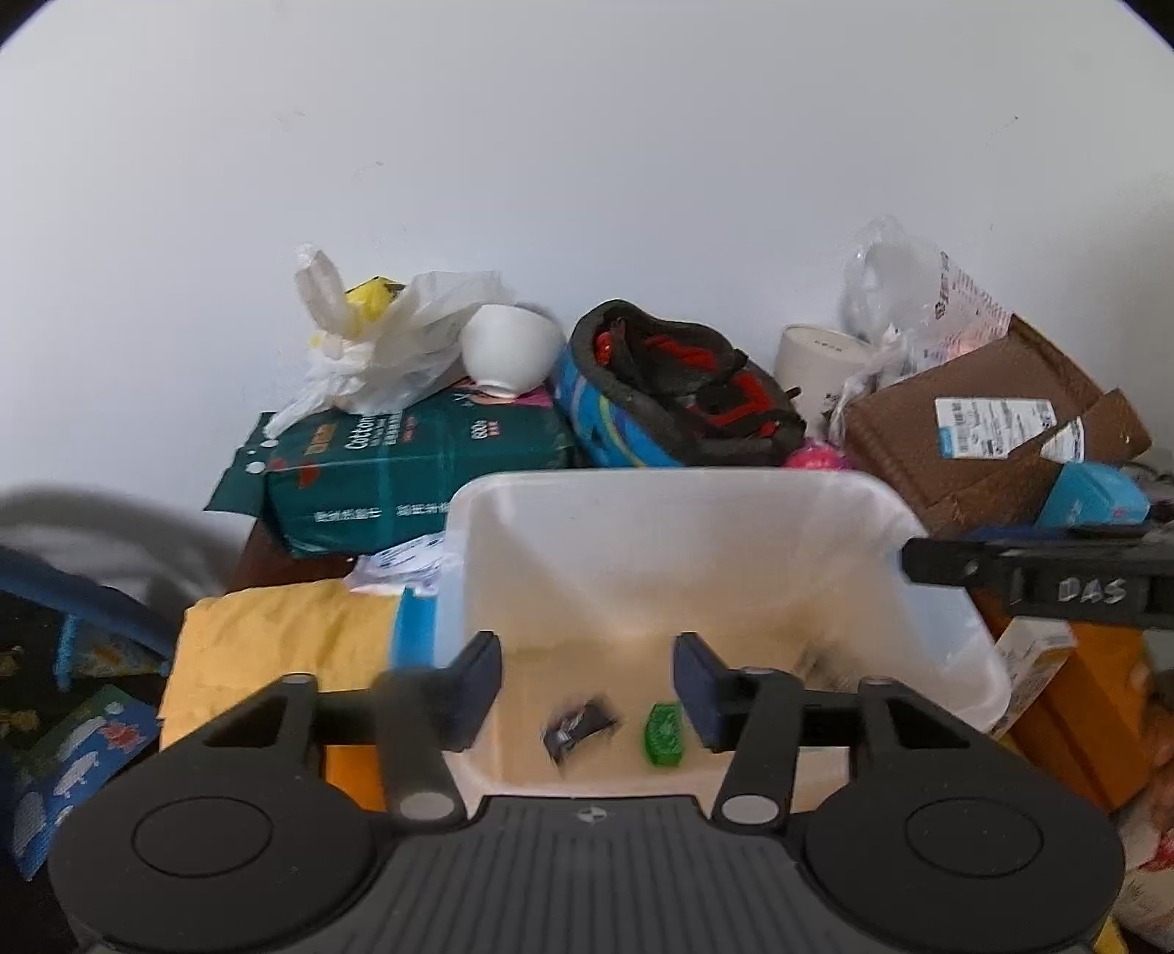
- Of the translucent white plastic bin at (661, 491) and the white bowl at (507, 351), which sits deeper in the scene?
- The white bowl.
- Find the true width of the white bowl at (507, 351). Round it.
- 9 centimetres.
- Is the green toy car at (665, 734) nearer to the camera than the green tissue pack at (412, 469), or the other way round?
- The green toy car.
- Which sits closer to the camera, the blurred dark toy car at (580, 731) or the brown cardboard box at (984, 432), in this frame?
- The blurred dark toy car.
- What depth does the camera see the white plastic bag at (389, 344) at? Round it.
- 41 centimetres.
